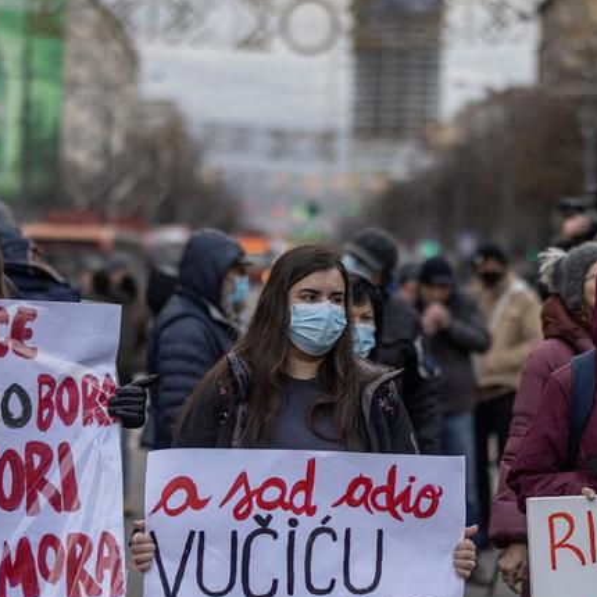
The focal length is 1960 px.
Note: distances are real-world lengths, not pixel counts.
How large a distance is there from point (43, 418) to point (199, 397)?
47 cm

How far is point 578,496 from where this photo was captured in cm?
508

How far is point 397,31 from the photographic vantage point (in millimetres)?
31769

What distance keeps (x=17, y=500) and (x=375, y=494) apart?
0.97m

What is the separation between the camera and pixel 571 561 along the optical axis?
5.07 meters

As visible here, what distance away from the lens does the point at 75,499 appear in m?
5.32

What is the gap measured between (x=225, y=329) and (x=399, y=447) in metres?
2.46

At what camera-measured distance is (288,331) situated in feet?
16.7

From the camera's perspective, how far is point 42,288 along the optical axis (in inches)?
307

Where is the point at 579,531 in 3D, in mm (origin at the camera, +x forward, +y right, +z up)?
(5066, 729, -603)

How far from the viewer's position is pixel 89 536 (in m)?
5.30

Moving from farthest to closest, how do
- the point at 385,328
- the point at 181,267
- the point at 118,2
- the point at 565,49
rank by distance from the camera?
1. the point at 565,49
2. the point at 118,2
3. the point at 385,328
4. the point at 181,267

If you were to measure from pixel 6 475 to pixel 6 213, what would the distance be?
356 centimetres

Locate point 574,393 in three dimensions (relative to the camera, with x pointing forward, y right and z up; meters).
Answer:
(5.19, 0.73, -0.25)

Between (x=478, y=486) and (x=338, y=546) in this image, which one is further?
(x=478, y=486)

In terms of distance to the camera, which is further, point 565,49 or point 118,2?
point 565,49

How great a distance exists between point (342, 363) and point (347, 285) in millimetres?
222

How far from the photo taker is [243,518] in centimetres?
504

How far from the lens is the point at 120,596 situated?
531cm

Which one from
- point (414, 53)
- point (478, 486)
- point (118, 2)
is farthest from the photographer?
point (414, 53)

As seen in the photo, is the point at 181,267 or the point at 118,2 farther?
the point at 118,2

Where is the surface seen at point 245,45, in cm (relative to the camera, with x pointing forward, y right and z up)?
(3212, -88, 416)

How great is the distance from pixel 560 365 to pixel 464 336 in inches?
206
